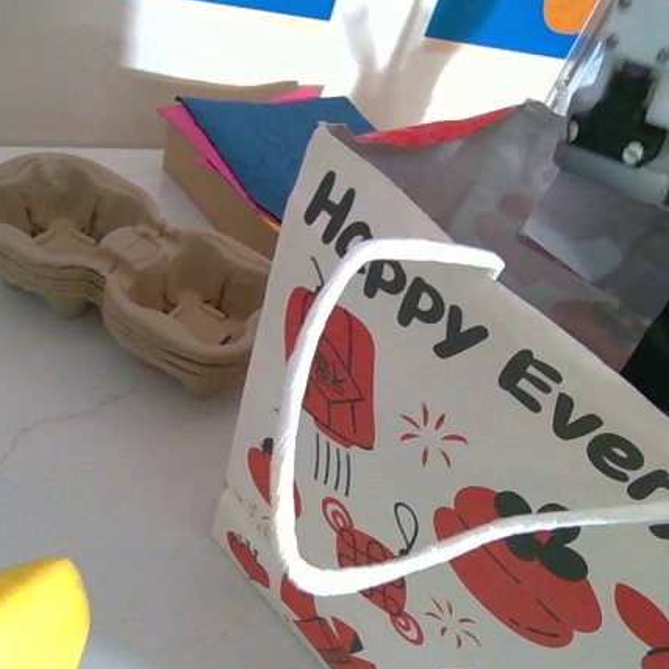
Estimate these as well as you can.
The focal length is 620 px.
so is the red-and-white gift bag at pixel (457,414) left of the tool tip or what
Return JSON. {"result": false}
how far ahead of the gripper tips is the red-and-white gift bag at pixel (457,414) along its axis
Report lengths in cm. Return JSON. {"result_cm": 8.3}
